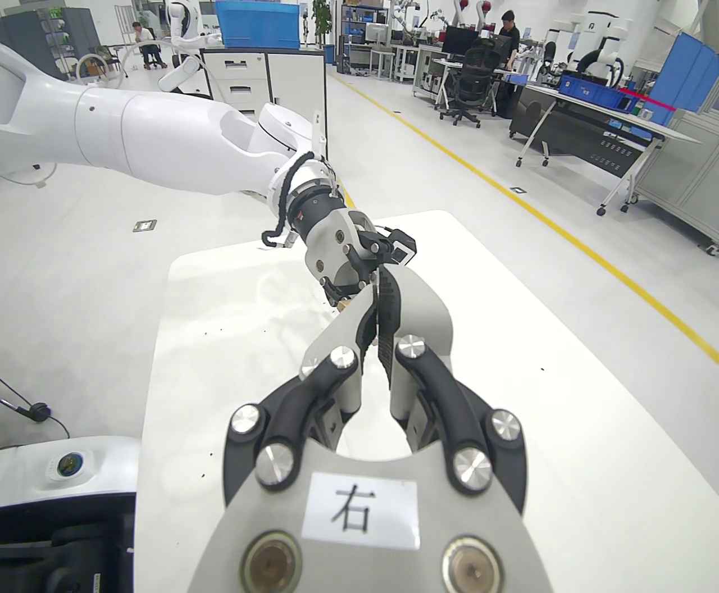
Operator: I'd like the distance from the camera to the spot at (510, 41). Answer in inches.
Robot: It's about 149.9 inches away.
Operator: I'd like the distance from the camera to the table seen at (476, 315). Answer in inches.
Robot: It's about 16.5 inches away.
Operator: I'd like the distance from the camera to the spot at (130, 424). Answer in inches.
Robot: It's about 35.8 inches away.
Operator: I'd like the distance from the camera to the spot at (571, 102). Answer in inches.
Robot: It's about 87.4 inches away.
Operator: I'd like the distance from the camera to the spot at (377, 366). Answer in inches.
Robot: It's about 14.1 inches away.
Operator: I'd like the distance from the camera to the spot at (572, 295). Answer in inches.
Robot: It's about 57.2 inches away.
